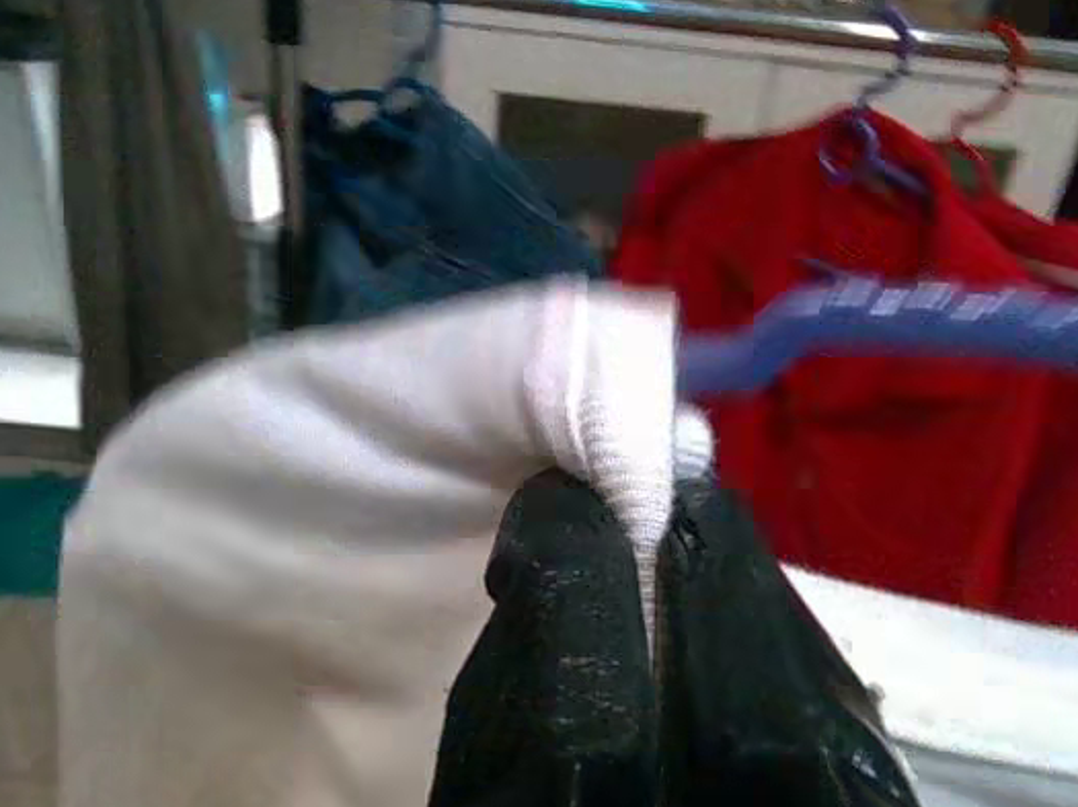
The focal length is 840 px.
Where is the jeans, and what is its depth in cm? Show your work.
Location: (426, 214)
Edges: (447, 104), (454, 295)
Apparent size = √((454 - 447)² + (295 - 104)²) = 191 px
Physical size ≈ 11.2 cm
Depth = focal length · physical size / apparent size = 840 · 11.2 / 191 = 49.3 cm
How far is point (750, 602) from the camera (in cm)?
6.9
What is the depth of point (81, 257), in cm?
111.0
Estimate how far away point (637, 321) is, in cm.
9.1
